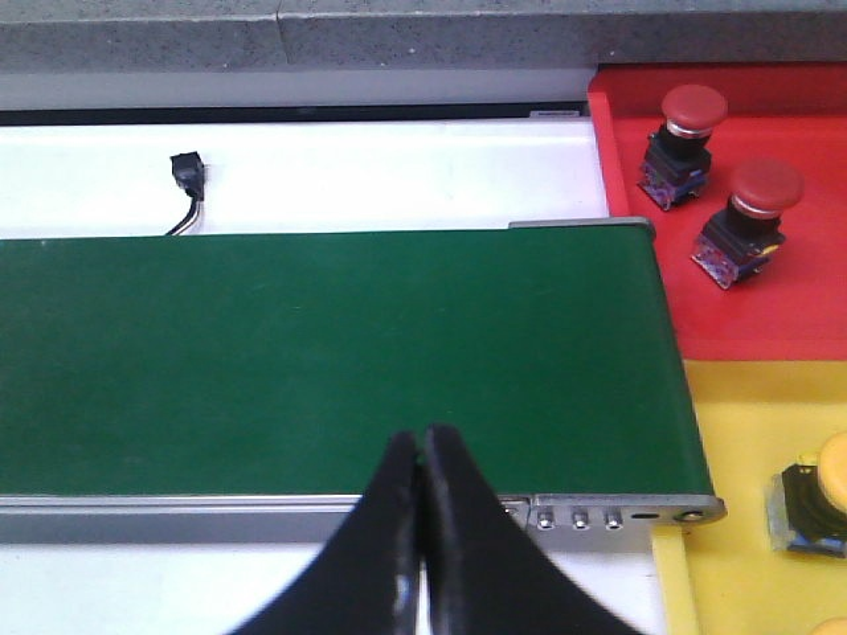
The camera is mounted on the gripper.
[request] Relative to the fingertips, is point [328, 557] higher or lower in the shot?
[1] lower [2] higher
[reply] 1
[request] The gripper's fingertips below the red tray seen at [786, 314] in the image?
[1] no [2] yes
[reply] 2
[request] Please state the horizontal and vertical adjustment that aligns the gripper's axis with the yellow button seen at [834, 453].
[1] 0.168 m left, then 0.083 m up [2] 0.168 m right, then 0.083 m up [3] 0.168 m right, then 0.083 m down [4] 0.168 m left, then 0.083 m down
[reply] 3
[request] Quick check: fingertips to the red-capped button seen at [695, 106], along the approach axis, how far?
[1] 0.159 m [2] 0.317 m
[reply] 2
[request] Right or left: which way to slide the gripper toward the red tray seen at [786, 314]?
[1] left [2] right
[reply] 2
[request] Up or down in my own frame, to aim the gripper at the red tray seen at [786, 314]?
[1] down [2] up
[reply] 1
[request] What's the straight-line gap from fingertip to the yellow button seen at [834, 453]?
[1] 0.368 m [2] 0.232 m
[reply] 2
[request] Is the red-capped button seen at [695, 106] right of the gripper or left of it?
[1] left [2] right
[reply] 2
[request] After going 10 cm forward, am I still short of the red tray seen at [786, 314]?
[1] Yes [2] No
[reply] 1
